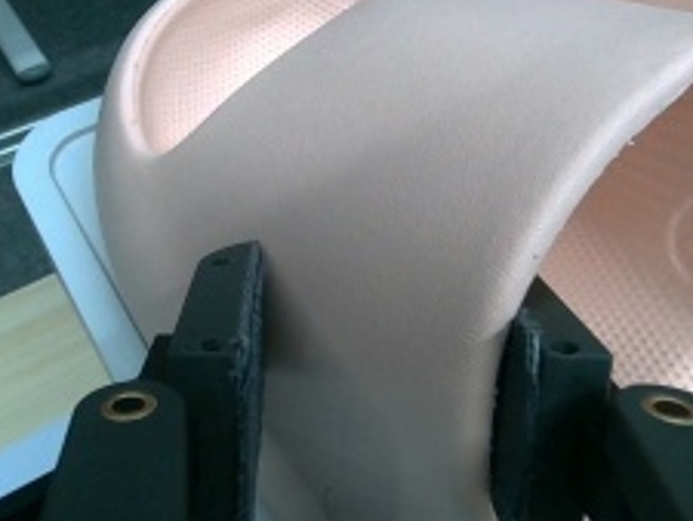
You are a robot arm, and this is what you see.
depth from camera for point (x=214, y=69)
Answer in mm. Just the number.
163

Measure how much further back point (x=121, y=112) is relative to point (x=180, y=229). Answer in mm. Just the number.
22

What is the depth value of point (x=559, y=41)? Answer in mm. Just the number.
83

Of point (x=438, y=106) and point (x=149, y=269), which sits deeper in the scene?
point (x=149, y=269)

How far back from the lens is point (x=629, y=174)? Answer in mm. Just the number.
136

